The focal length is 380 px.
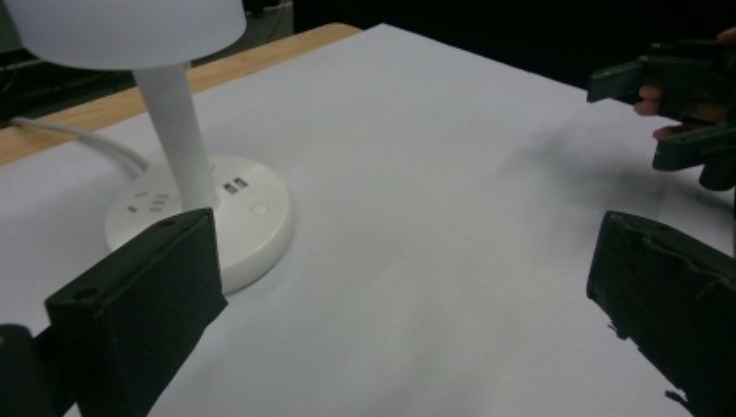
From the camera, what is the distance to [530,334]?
0.760ft

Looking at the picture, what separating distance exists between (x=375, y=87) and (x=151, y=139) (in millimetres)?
252

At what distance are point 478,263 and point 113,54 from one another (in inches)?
9.39

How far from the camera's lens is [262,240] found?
0.760 ft

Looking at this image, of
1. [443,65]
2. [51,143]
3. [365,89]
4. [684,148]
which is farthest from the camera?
[443,65]

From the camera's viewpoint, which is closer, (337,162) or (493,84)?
(337,162)

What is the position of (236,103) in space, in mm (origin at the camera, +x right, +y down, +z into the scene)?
(-139, -112, 402)

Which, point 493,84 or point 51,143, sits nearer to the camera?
point 51,143

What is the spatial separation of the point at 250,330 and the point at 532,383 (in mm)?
162

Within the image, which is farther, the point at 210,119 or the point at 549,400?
the point at 210,119

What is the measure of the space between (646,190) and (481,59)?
0.30m

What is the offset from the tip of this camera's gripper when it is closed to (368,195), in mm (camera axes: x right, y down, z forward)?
(-8, -17, 200)

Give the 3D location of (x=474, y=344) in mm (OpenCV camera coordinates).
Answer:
(65, 82, 223)

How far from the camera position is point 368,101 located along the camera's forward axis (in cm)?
43.2

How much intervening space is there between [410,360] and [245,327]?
9.7 centimetres

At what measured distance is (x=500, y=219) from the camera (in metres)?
0.30

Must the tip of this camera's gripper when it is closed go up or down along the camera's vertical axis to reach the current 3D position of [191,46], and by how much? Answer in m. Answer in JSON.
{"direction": "up", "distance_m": 0.072}

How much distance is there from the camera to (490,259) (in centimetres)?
27.2

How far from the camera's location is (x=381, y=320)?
0.23 m

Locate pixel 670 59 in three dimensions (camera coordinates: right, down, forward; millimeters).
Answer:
(239, -116, 292)

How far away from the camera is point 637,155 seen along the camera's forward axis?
0.39 metres

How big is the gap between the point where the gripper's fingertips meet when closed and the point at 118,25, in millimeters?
124

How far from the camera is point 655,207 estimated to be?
333mm

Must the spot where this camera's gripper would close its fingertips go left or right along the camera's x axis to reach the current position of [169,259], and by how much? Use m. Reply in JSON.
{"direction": "left", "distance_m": 0.048}

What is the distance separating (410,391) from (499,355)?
0.193ft

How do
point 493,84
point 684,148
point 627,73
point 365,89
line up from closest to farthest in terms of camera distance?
point 684,148, point 627,73, point 365,89, point 493,84

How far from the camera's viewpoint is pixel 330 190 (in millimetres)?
314
